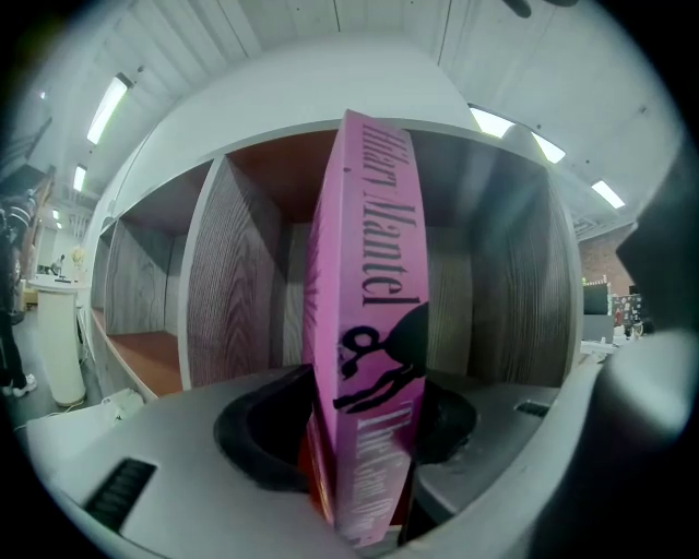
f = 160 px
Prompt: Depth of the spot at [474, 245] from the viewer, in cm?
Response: Around 17.5 cm.

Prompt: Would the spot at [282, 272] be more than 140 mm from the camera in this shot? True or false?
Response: true

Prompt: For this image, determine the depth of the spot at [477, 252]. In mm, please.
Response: It's 170 mm away.

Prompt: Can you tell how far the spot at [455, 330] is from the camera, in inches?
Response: Maybe 7.0 in.

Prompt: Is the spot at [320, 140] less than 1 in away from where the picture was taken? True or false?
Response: false

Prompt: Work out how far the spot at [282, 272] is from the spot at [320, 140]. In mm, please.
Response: I get 154 mm.

